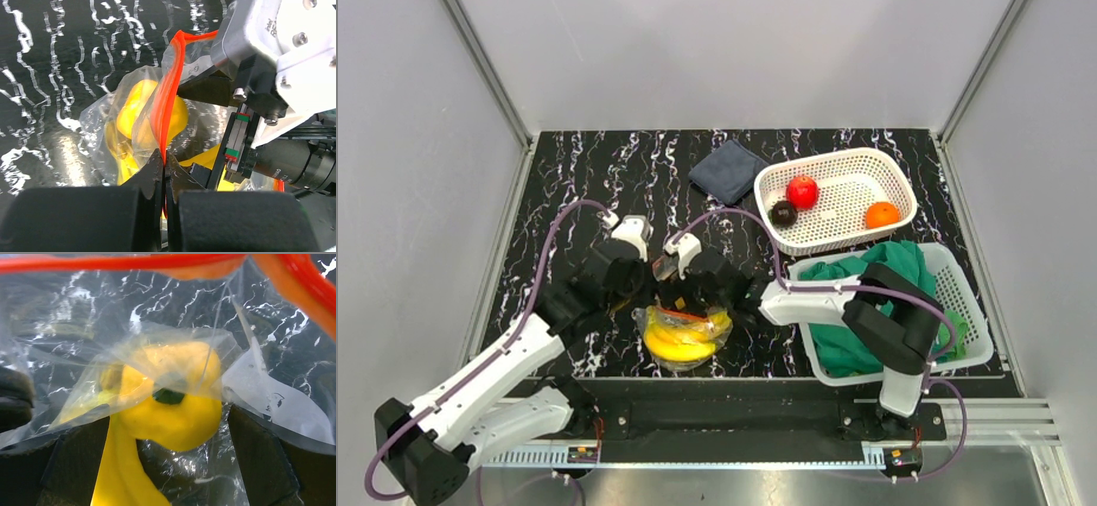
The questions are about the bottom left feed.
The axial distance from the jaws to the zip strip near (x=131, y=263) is 17.4 cm.
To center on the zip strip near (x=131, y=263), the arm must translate left.
